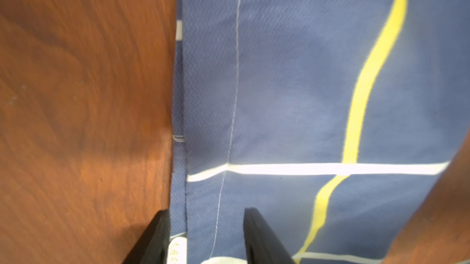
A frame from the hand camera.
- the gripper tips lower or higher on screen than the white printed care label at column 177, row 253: higher
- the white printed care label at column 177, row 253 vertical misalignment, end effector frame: down by 0.087 meters
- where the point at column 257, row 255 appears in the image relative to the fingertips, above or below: below
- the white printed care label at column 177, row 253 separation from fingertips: 0.094 meters
